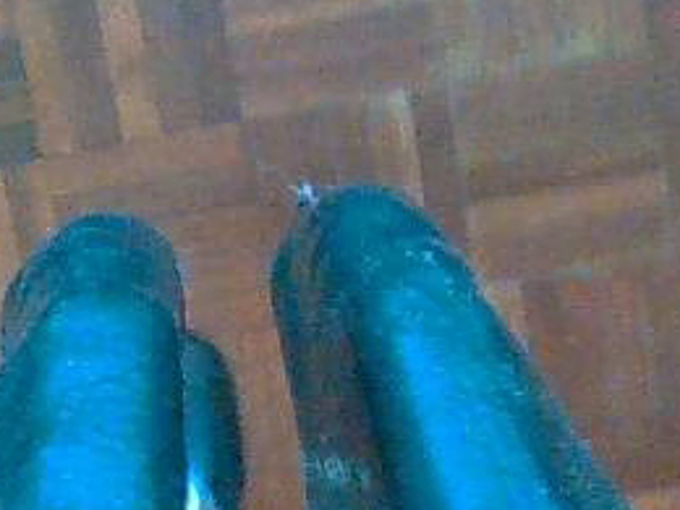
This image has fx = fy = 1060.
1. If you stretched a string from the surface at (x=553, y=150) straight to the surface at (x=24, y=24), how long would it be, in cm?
Looks like 34.5 cm.
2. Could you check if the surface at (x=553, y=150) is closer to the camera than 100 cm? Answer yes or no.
Yes
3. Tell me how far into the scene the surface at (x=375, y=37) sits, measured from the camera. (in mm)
Around 686 mm.
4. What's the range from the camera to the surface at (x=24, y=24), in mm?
The camera is 655 mm from the surface at (x=24, y=24).
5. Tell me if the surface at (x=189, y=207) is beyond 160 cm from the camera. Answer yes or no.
No
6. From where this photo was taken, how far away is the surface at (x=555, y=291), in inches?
The camera is 27.8 in from the surface at (x=555, y=291).
